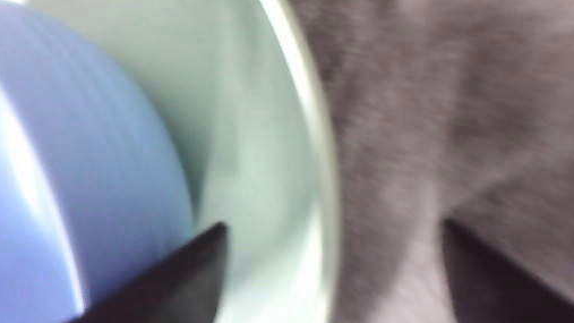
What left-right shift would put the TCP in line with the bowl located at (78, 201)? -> 0.04 metres to the left
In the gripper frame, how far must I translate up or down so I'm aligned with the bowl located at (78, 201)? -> 0.03 metres up
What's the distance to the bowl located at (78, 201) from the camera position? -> About 0.09 metres
